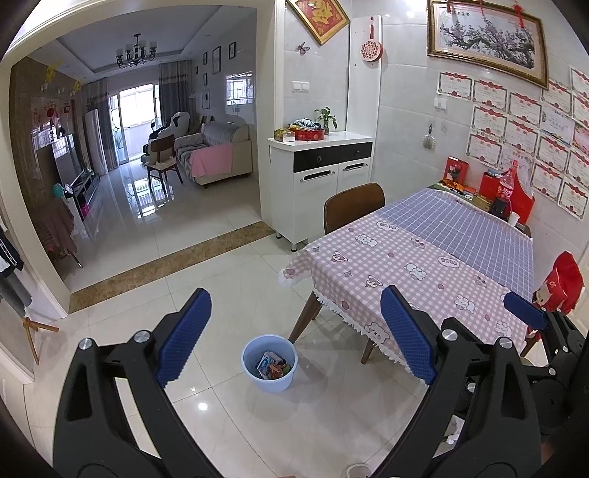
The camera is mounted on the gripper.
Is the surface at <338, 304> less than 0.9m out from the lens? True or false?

true

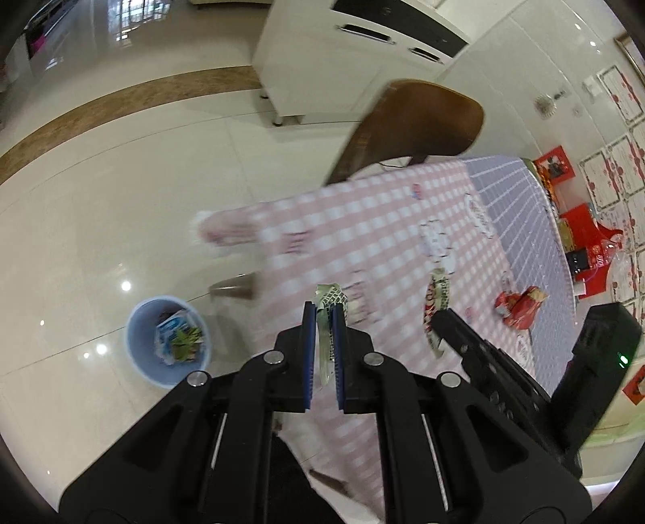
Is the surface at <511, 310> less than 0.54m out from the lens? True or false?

true

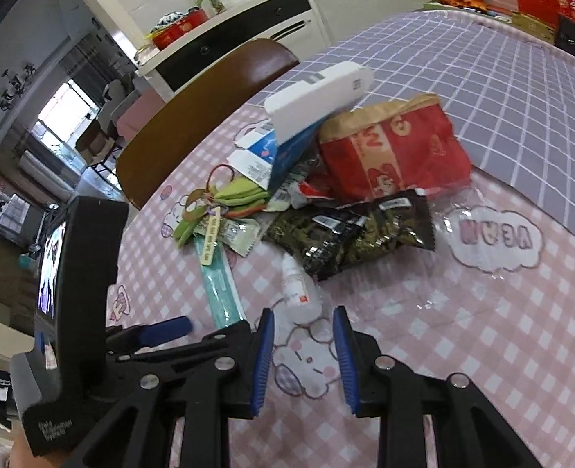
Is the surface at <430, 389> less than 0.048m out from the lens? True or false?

false

